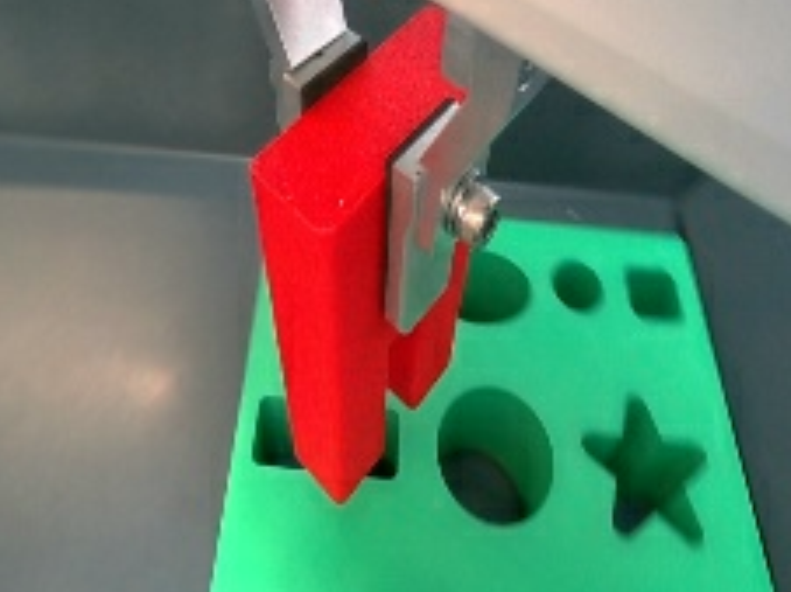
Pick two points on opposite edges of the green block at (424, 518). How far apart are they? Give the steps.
True size ≈ 22.9 cm
Edges: (225, 518), (750, 518)
Size in pixels = 750 - 225 = 525 px
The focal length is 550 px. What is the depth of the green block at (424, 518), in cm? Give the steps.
Distance from the camera = focal length · true size / size in pixels = 550 · 22.9 / 525 = 24.0 cm
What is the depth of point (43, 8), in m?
0.347
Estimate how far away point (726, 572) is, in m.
0.227
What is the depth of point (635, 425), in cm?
26.8
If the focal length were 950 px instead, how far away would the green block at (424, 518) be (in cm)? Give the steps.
Distance from the camera = focal length · true size / size in pixels = 950 · 22.9 / 525 = 41.4 cm
